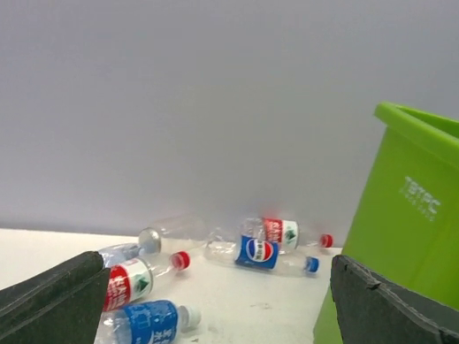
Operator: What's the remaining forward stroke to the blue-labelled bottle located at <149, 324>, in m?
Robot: About 0.124 metres
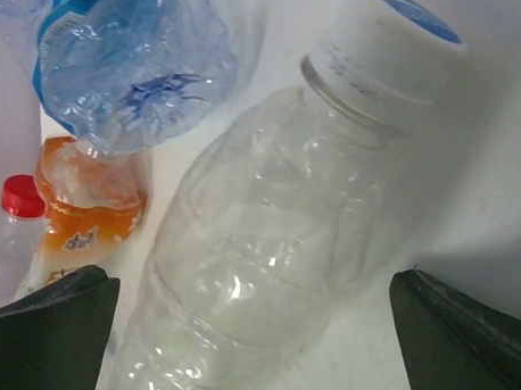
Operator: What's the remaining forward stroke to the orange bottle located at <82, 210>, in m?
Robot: About 0.072 metres
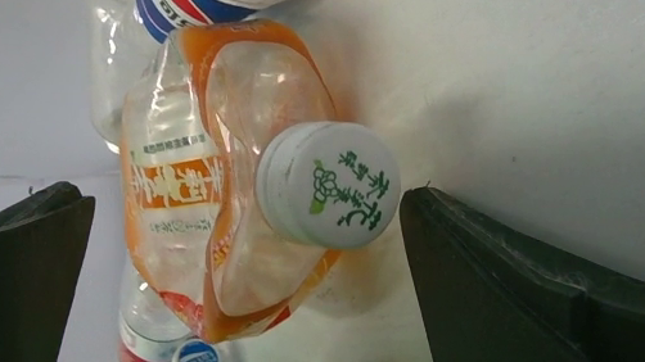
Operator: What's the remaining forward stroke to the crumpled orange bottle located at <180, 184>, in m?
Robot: About 0.038 metres
